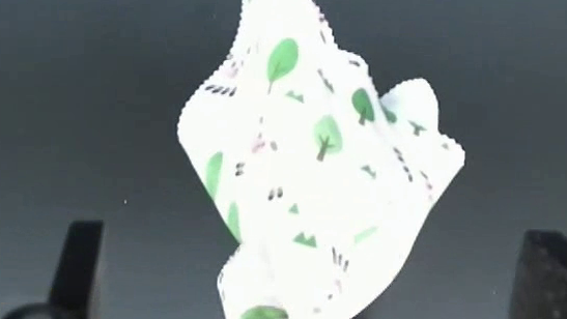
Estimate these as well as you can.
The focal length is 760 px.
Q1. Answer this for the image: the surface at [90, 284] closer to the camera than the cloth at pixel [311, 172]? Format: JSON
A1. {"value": true}

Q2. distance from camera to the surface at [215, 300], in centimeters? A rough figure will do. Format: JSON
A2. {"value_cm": 63}

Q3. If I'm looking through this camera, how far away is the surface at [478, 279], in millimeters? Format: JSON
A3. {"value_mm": 628}

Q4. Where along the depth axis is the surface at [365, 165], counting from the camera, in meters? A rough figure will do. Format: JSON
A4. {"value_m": 0.27}

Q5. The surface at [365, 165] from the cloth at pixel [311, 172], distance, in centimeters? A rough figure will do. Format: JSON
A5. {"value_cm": 2}

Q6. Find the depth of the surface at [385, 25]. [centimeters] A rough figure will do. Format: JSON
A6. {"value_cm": 52}

